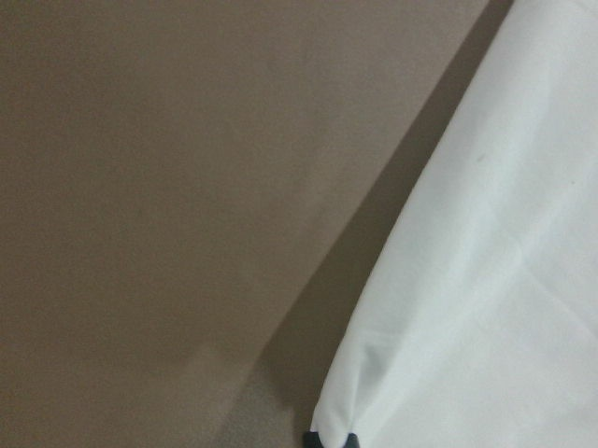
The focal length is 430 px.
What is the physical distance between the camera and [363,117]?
0.169 m

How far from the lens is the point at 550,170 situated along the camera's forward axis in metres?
0.205

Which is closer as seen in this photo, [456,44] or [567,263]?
[456,44]

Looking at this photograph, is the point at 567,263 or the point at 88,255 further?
the point at 567,263

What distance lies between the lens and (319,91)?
161mm

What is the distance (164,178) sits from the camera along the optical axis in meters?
0.146

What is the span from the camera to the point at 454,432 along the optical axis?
203mm

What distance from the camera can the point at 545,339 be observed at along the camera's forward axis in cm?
21.6

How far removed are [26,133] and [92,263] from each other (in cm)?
4.5

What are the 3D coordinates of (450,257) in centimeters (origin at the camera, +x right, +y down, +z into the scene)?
(6.3, 1.3, 18.1)

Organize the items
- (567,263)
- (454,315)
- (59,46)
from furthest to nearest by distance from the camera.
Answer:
1. (567,263)
2. (454,315)
3. (59,46)

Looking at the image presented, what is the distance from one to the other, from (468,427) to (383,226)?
109 millimetres

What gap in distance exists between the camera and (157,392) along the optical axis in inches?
6.05

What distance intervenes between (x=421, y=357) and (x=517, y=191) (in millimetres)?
87

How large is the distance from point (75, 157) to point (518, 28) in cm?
18.5

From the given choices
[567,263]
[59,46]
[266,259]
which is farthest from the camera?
[567,263]

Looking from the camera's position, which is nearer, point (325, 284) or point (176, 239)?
point (176, 239)

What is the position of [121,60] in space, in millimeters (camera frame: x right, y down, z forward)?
(-56, -53, 137)

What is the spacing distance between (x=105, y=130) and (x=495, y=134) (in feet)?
0.509

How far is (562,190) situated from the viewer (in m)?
0.208

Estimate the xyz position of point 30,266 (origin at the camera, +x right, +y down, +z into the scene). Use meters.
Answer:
(-0.084, 0.012, 0.135)

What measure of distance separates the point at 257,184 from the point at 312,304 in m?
0.052

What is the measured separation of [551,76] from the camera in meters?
0.198
